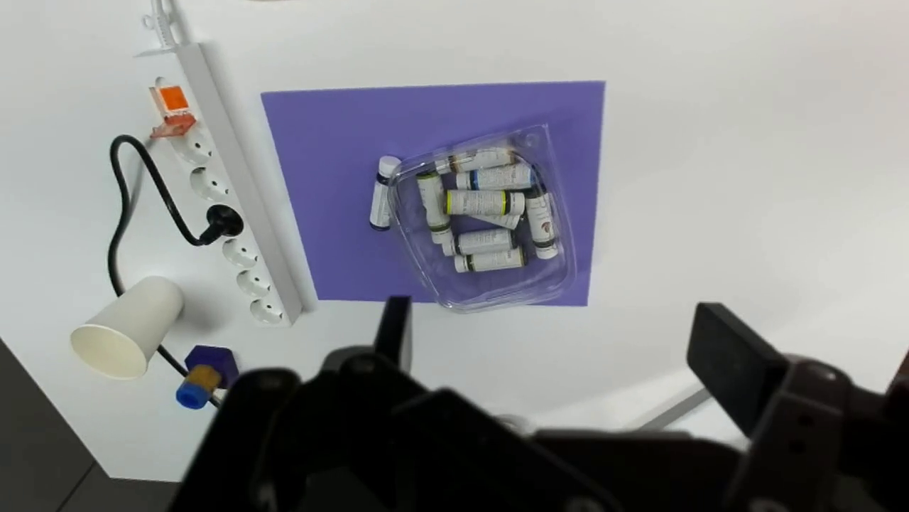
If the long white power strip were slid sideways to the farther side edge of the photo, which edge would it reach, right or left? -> right
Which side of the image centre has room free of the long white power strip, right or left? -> right
